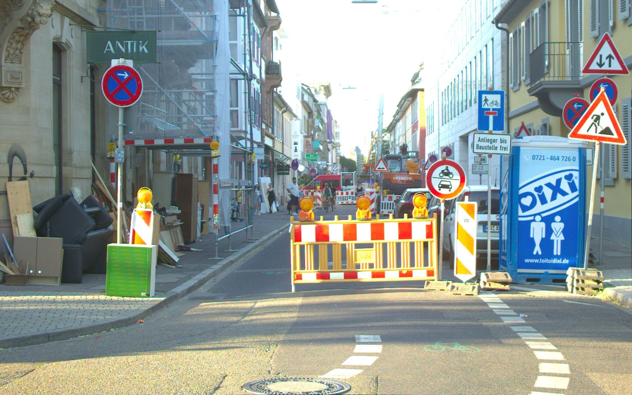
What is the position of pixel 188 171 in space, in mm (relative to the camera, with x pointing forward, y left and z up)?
(28452, 3172, 547)

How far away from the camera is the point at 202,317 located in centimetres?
1372

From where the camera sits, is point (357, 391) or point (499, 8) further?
point (499, 8)

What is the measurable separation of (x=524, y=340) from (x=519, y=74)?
1299 inches

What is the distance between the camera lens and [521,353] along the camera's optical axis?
34.2 feet

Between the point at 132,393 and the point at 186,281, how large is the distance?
31.6 feet

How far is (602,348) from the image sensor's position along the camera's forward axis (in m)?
10.9

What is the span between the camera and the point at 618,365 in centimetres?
981

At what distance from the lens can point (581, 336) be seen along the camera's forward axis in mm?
11772

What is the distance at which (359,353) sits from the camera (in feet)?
33.5

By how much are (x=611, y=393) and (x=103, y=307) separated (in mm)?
7331

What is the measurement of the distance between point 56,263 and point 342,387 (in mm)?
9391

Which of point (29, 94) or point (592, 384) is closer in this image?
point (592, 384)

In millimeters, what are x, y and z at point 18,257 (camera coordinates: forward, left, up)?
(16830, 4413, -949)

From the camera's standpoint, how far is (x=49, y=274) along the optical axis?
16842 mm

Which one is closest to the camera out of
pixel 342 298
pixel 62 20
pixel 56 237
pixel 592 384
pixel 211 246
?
pixel 592 384

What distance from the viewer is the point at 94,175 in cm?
2092

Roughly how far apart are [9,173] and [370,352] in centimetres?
876

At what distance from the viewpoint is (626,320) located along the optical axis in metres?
13.4

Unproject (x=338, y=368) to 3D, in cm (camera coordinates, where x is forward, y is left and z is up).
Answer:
(942, -21, -146)

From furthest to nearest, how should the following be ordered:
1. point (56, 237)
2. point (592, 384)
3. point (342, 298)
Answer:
point (56, 237) → point (342, 298) → point (592, 384)

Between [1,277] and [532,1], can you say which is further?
[532,1]

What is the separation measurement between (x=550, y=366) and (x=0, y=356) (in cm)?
496
